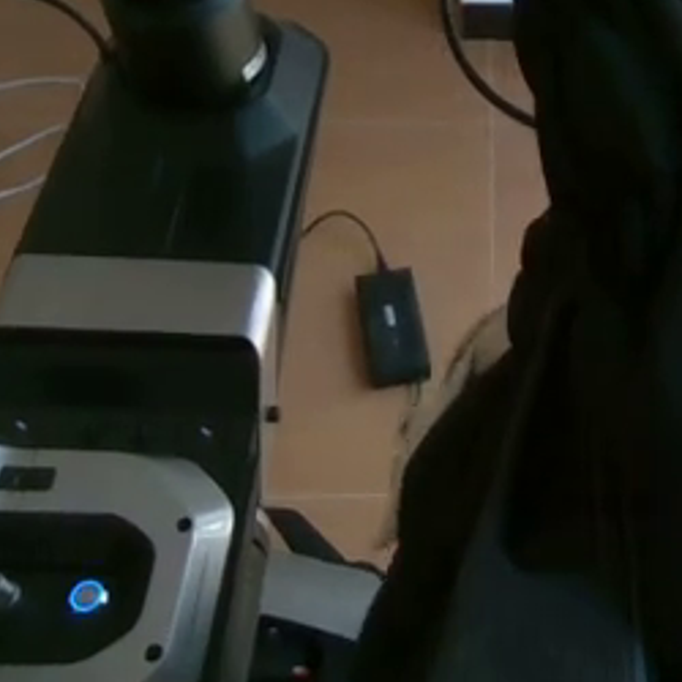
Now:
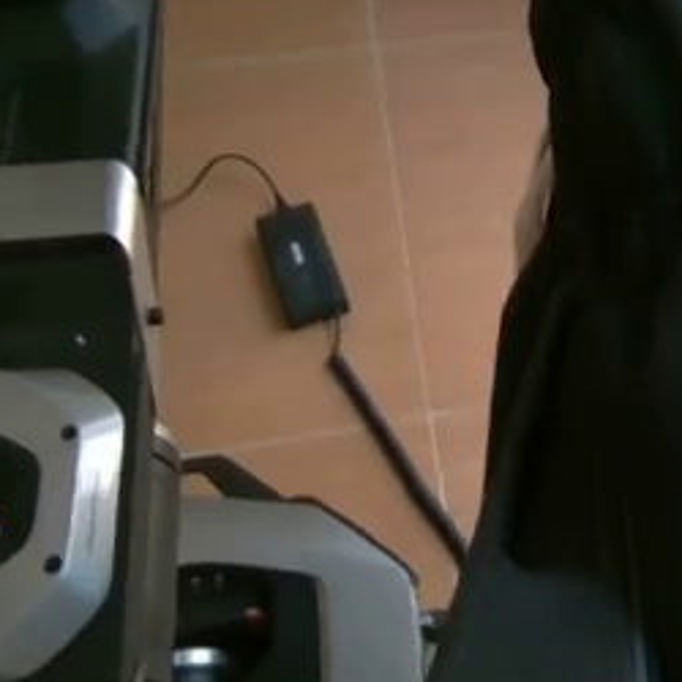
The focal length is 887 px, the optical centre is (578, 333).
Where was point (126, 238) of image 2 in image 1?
[260, 340]
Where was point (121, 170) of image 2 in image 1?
[264, 275]
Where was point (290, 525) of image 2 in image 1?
[345, 586]
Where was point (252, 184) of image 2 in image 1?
[357, 242]
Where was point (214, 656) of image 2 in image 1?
out of view
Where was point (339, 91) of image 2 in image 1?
[451, 163]
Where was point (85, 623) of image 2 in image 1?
out of view
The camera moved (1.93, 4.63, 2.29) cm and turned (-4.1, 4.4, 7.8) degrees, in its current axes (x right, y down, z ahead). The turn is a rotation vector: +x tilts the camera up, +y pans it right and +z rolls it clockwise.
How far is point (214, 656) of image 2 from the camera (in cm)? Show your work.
Match in image 1: out of view, so can't triangulate
Depth ≈ 93.5 cm
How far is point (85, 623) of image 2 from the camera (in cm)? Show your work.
Match in image 1: out of view, so can't triangulate
Depth ≈ 37.4 cm
